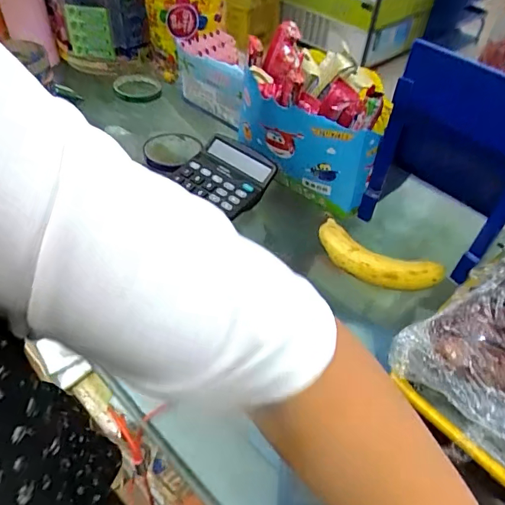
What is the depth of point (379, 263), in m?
0.507
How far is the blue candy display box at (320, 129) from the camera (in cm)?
56.6
